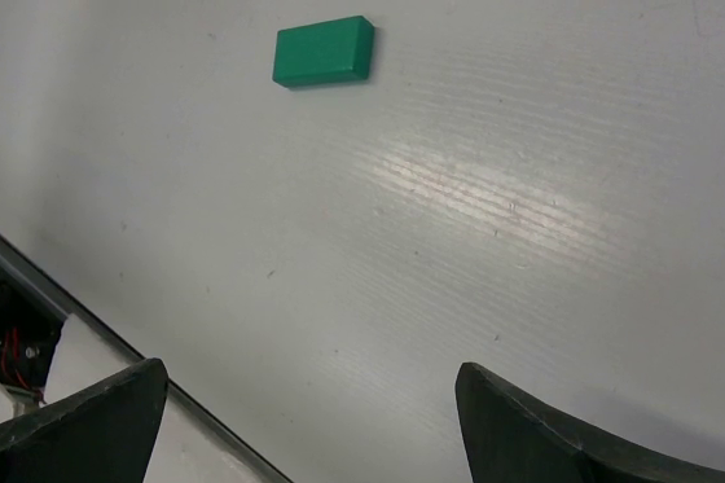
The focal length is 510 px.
Ignoring sideways offset, the green block is ahead of the fingertips along the approach axis by 207 mm.
The left/right gap between the gripper fingers and the green block measures 3 mm to the right.
